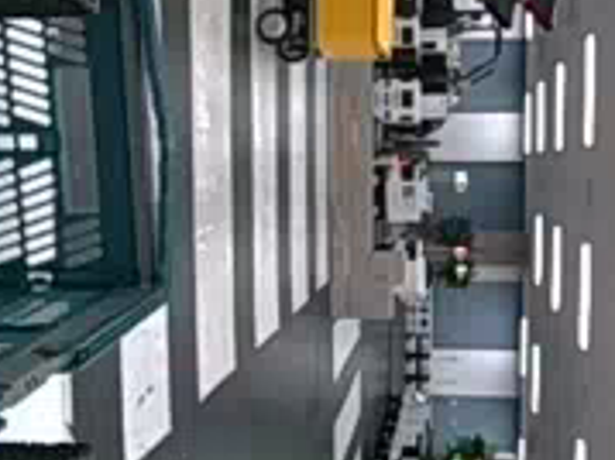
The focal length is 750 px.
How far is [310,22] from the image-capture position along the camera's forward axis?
423.3 centimetres

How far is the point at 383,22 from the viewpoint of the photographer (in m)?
4.197

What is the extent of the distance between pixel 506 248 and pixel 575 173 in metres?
4.787

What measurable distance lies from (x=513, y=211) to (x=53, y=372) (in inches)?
541.63

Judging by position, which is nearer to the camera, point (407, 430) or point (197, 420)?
point (197, 420)

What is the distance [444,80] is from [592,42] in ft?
7.028

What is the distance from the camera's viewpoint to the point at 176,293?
9.855 feet

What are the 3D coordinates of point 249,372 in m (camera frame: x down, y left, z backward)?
(0.759, 0.301, -4.010)

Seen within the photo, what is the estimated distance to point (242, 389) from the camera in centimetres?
392.0

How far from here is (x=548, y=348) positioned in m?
10.719

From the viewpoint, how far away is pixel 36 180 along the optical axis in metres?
0.473

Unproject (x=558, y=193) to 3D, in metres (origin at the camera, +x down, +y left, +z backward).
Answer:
(-0.516, -3.577, -10.342)

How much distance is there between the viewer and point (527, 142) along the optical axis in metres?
13.274

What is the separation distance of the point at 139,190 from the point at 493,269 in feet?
44.997

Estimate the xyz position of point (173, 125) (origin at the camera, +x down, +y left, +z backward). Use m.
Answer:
(-0.408, 0.512, -2.951)

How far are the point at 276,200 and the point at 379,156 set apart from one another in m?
4.892

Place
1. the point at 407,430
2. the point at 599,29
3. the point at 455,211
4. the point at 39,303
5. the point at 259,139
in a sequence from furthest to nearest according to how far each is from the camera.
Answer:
the point at 455,211
the point at 407,430
the point at 599,29
the point at 259,139
the point at 39,303

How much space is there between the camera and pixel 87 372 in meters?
2.285

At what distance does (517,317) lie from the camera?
44.705 feet

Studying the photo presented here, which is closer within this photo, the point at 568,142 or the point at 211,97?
the point at 211,97

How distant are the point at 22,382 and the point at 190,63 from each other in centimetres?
291.1

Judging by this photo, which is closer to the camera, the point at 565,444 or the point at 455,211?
the point at 565,444

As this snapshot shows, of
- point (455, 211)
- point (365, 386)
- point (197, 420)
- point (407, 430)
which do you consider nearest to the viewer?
point (197, 420)
